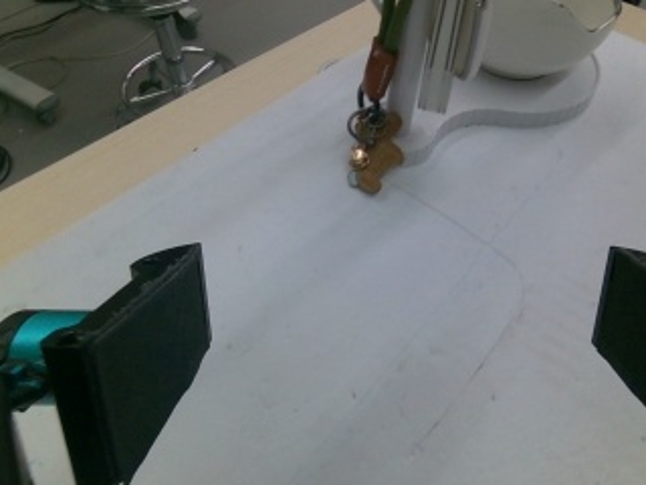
At what distance from the camera does the keys at (370, 160) appear?
(A) 63.5cm (B) 29.8cm
(B) 29.8cm
Which is closer to the camera if you compare the spot at (103, 431) and the spot at (311, 320)?
(A) the spot at (311, 320) (B) the spot at (103, 431)
(B) the spot at (103, 431)
Measure how far the keys at (370, 160) and the spot at (103, 431) are from each other.
(A) 210.3cm (B) 25.6cm (C) 51.7cm (D) 104.3cm
(B) 25.6cm
What is the Euclidean distance between the spot at (311, 320) and the spot at (596, 176)?
(A) 23.4cm (B) 45.6cm (C) 89.0cm
(A) 23.4cm
What's the camera depth reading for the spot at (47, 287)?
(A) 12.8cm (B) 53.6cm (C) 6.2cm (D) 26.2cm
(D) 26.2cm
Compute the depth of the spot at (471, 253) in camera coordinates.
(A) 18.0cm (B) 8.1cm (C) 12.1cm (D) 26.8cm
(D) 26.8cm
